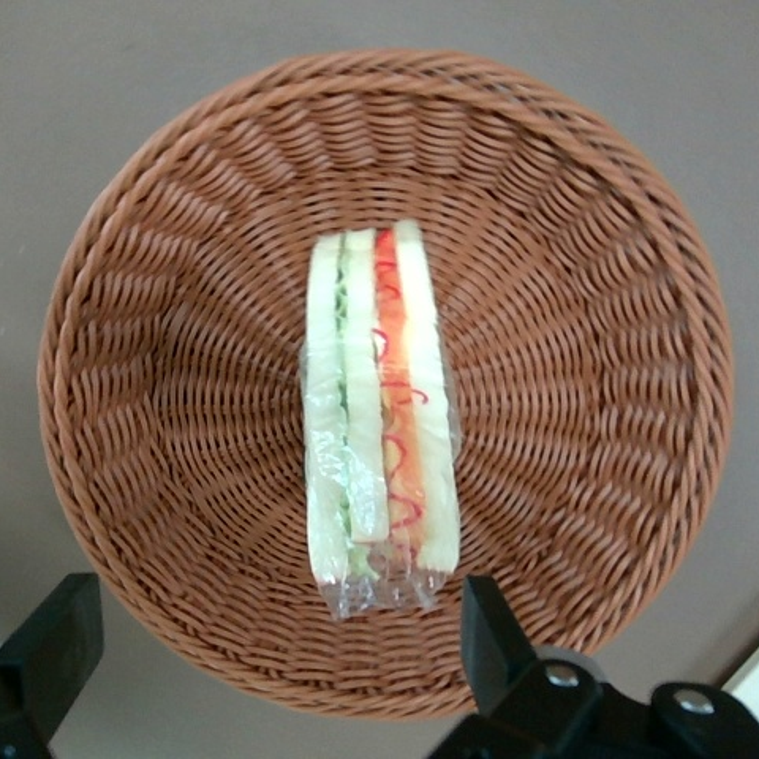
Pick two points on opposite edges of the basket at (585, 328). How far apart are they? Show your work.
Real size ≈ 29.1 cm
Opposite edges: (71, 527), (696, 234)
Size in the image = √((696 - 71)² + (527 - 234)²) = 690 px
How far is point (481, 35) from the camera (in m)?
0.28
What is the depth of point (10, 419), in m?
0.33
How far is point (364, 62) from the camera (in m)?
0.23
